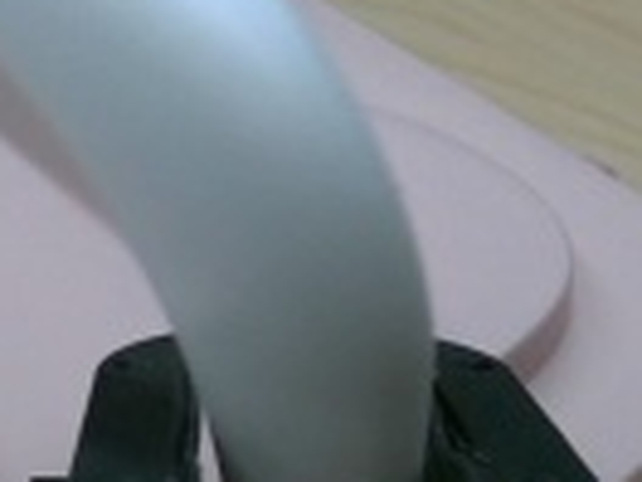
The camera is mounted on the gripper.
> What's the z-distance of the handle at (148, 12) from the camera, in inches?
That's 2.9 inches.
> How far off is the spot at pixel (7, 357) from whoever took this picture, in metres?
0.141 metres, roughly.
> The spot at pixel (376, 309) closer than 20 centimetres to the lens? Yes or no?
Yes
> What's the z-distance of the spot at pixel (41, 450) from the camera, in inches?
I'd say 4.8 inches.
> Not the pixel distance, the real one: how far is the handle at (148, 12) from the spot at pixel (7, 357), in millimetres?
82 millimetres
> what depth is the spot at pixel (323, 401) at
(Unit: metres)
The spot at pixel (323, 401) sits about 0.080 metres away.
